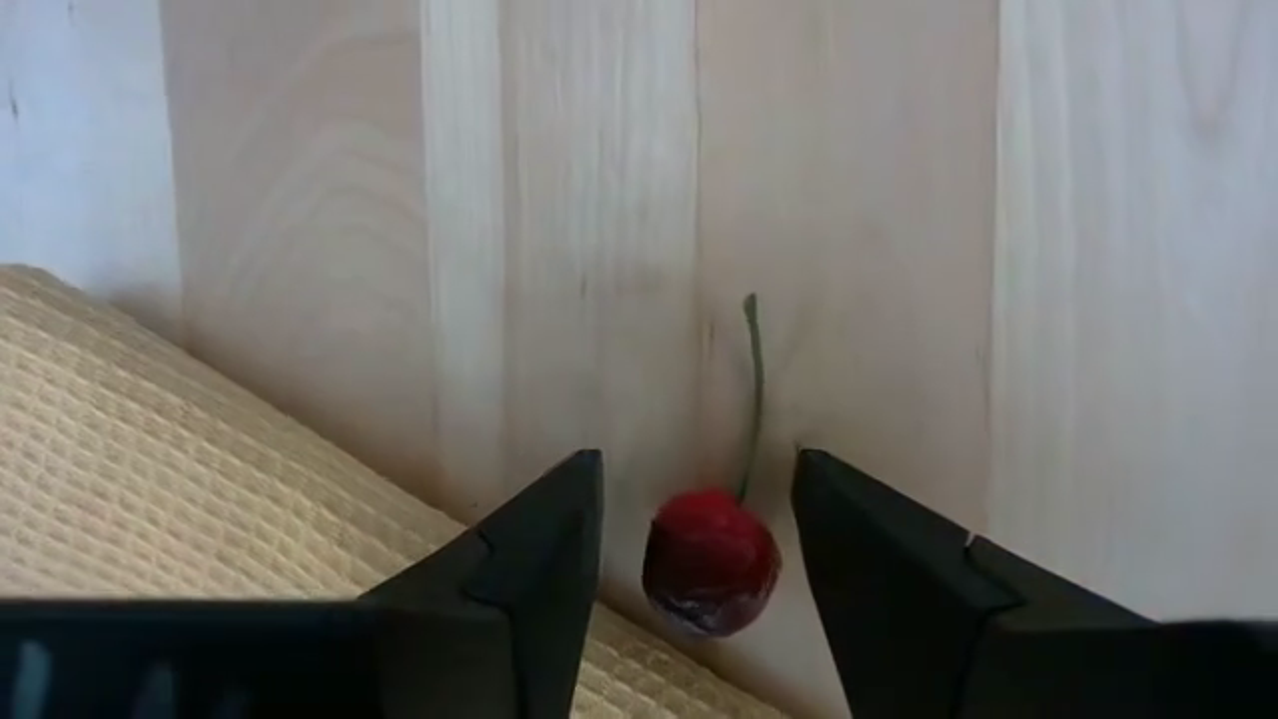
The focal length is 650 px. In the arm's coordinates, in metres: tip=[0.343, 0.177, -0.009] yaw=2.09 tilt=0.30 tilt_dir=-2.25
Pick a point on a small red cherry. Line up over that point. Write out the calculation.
Small red cherry: at (713, 564)
Where the gripper would land: (704, 478)
Error right in the picture ≈ 0.002 m
Error up in the picture ≈ -0.009 m
Picture right, in the arm's axes = (cos(yaw), sin(yaw)) = (cos(2.09), sin(2.09)) = (-0.496, 0.868)
Picture up, in the arm's axes = (-sin(yaw), cos(yaw)) = (-0.868, -0.496)
Move = error right × picture right + error up × picture up = 0.002 × (-0.496, 0.868) + (-0.009) × (-0.868, -0.496) = (0.007, 0.006) m
New position = tip + move = (0.343, 0.177) + (0.007, 0.006) = (0.350, 0.183) m
Length of the move = √(0.007² + 0.006²) = 0.009 m
Lined up already (within 0.02 m)? 0.009 < 0.02, so yes
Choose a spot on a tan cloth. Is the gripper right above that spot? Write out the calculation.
Tan cloth: at (200, 498)
Where the gripper would land: (704, 478)
Error right in the picture ≈ -0.078 m
Error up in the picture ≈ -0.001 m
Picture right, in the arm's axes = (cos(yaw), sin(yaw)) = (cos(2.09), sin(2.09)) = (-0.496, 0.868)
Picture up, in the arm's axes = (-sin(yaw), cos(yaw)) = (-0.868, -0.496)
Move = error right × picture right + error up × picture up = -0.078 × (-0.496, 0.868) + (-0.001) × (-0.868, -0.496) = (0.040, -0.067) m
New position = tip + move = (0.343, 0.177) + (0.040, -0.067) = (0.383, 0.110) m
Length of the move = √(0.040² + (-0.067)²) = 0.078 m
Lined up (within 0.02 m)? 0.078 ≥ 0.02, so no
